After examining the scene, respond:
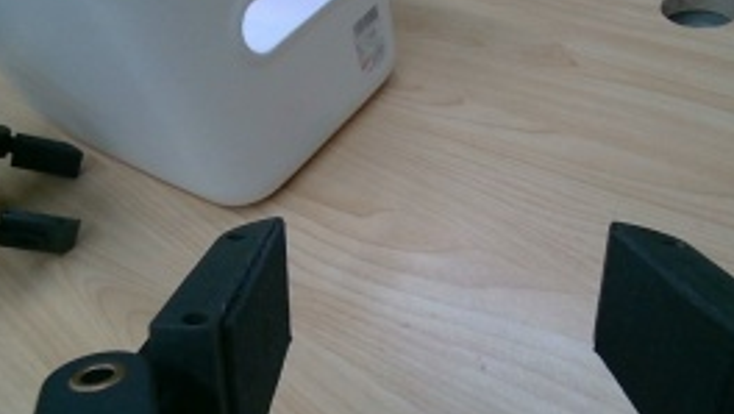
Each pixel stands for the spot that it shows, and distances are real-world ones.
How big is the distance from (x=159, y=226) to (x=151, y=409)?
321mm

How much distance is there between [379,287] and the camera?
30.1 cm

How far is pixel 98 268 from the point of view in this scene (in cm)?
35.4

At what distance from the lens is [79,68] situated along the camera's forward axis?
0.320 metres

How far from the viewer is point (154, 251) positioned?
1.159 feet

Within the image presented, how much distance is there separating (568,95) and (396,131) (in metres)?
0.107

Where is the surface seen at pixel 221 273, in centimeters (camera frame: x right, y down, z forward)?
(-2.0, 0.9, 8.4)

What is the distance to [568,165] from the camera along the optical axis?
0.329 meters

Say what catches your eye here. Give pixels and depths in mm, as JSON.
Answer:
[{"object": "bin", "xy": [182, 37], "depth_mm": 268}]

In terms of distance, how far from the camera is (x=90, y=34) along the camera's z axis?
0.280m

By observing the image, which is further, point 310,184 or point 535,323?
point 310,184

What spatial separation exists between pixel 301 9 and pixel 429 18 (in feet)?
0.310

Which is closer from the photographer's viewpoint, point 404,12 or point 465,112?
point 465,112

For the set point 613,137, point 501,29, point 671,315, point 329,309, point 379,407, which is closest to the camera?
point 671,315

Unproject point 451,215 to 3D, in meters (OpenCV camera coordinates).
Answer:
(0.046, 0.005, 0.323)

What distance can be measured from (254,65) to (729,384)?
10.50 inches

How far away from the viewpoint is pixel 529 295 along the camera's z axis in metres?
0.279

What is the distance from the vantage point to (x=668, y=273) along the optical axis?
83 mm
